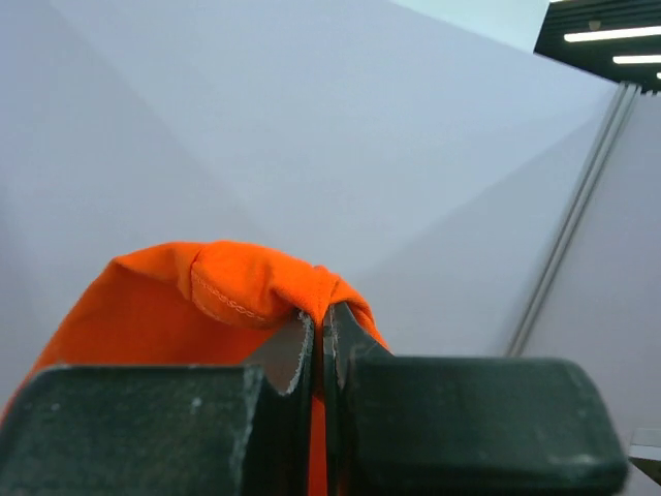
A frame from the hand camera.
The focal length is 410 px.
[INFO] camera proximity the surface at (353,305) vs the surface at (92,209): surface at (353,305)
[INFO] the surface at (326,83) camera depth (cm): 66.4
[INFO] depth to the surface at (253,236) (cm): 72.9
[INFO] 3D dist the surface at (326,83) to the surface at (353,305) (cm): 60.6
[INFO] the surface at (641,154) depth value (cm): 82.5
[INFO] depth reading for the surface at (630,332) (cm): 82.4
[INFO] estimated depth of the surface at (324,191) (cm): 74.0
